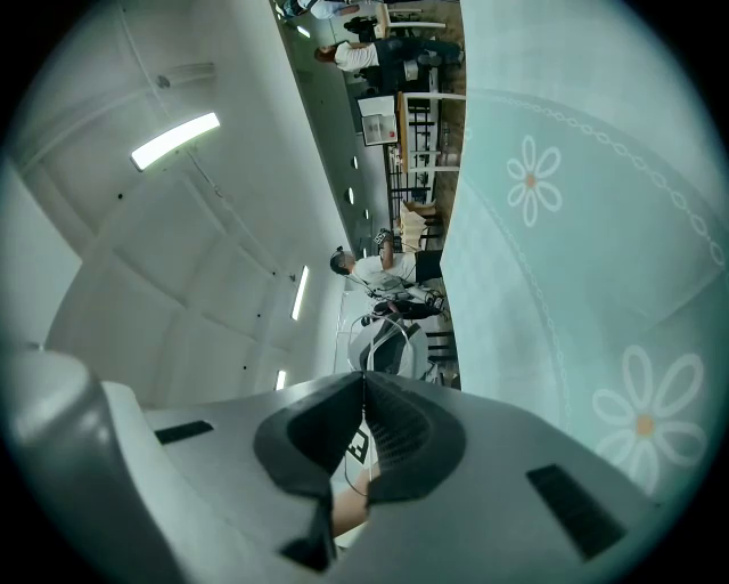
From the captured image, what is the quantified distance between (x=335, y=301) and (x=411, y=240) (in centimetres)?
257.2

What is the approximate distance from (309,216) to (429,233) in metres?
2.810

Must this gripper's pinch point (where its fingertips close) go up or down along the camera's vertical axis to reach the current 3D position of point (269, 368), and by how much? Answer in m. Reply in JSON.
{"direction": "down", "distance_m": 1.618}

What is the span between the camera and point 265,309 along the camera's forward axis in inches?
132.99

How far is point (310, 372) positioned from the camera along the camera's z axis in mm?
4194

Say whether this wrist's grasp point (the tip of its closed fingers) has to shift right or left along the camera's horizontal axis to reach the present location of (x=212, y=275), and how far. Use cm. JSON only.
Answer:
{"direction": "left", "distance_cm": 240.7}

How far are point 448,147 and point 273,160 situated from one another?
300.9 cm

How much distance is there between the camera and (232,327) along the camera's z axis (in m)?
2.585

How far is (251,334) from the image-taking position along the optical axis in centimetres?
293.8

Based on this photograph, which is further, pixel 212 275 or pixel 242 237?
pixel 242 237

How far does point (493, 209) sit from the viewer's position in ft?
1.056

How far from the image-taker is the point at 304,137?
7.555ft

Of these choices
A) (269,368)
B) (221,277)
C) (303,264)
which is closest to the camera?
(221,277)

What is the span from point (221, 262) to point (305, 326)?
2600mm

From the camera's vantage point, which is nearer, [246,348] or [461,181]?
[461,181]

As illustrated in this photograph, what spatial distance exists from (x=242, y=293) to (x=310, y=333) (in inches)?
84.01

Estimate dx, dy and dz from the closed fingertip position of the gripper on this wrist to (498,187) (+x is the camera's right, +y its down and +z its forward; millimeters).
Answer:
(302, -275, 178)

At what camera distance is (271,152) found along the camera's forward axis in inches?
96.25

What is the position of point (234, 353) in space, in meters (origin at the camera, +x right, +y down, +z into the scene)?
(-2.265, 1.117, 2.513)

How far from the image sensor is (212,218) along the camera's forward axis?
2.126m

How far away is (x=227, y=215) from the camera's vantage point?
7.821 feet

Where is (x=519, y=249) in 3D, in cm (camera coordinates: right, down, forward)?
(29.5, -7.6, 25.3)

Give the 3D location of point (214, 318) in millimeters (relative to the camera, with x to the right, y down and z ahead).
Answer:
(-2392, 473, 2254)

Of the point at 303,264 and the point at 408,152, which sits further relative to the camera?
the point at 303,264

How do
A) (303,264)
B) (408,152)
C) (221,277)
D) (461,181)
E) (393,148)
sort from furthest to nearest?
(303,264) → (221,277) → (393,148) → (408,152) → (461,181)

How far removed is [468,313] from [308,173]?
11.955ft

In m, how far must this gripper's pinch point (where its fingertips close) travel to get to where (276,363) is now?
4.097
